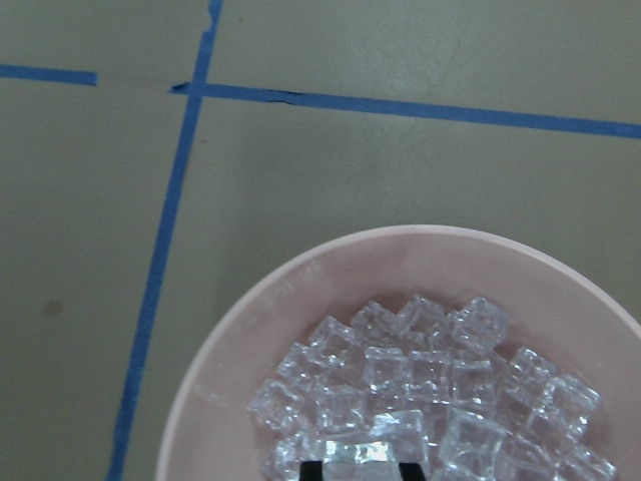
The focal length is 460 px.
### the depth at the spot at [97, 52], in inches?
12.9

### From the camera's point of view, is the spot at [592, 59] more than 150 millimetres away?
yes

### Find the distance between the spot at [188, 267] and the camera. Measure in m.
0.288

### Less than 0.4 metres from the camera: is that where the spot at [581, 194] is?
yes

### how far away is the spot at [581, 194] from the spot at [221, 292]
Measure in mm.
232

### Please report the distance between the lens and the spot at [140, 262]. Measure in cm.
29.0

